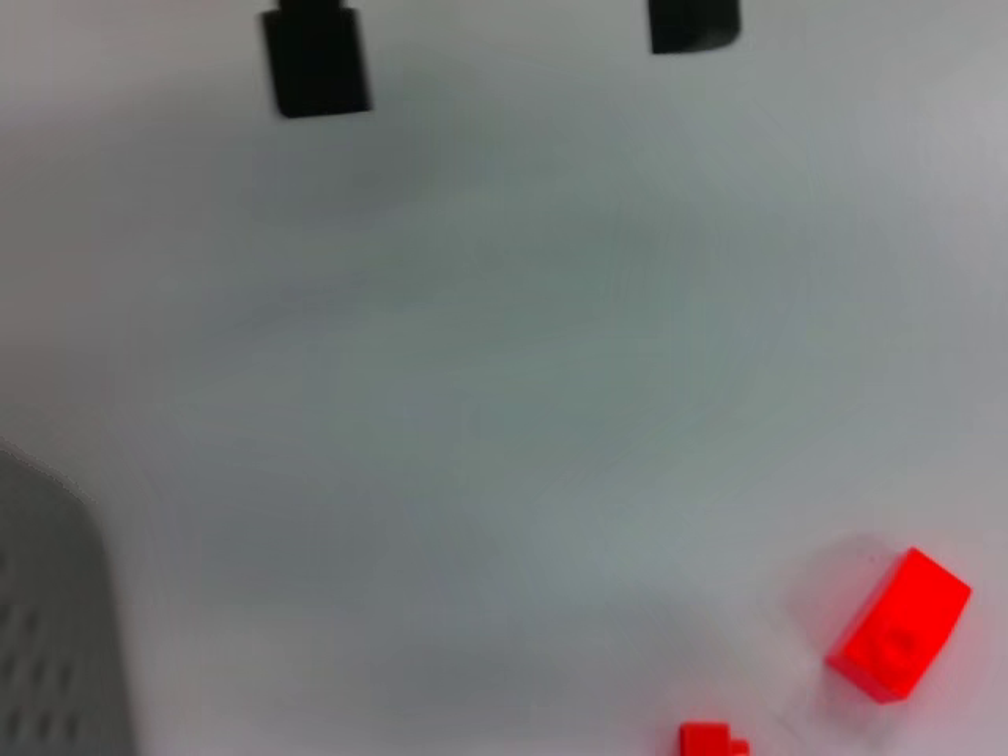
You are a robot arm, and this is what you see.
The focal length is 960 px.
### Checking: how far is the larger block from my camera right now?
roughly 20.5 cm

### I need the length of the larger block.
roughly 3.2 cm

